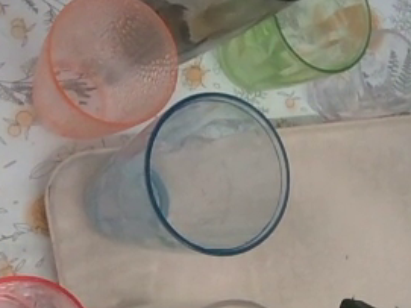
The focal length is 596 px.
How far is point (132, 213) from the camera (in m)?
0.314
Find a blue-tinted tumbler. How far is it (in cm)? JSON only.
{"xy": [213, 173], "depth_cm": 35.8}
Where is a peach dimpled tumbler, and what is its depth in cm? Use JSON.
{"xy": [108, 61], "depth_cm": 41.2}
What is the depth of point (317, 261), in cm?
49.1
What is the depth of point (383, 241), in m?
0.519
